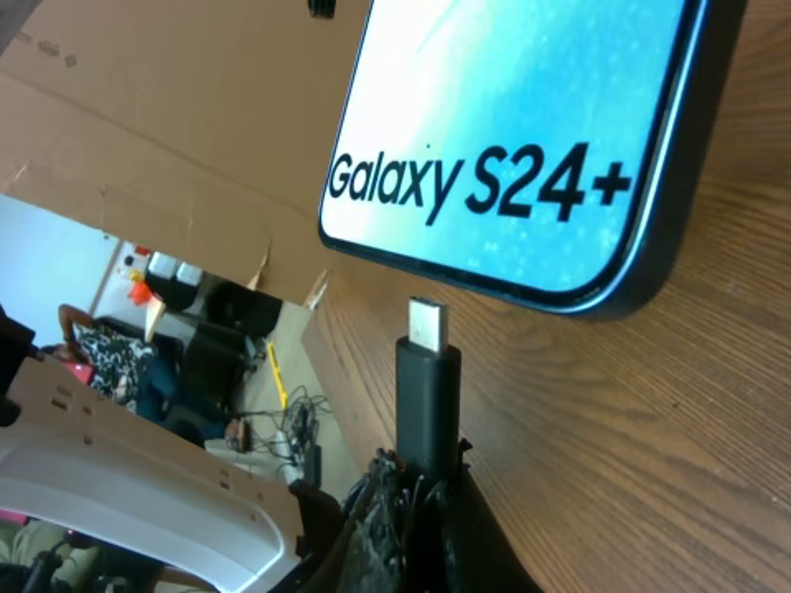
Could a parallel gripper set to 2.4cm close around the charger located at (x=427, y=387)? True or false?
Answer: true
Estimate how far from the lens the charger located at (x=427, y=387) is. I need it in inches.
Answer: 3.3in
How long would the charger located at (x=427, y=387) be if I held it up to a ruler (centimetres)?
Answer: 2.8cm
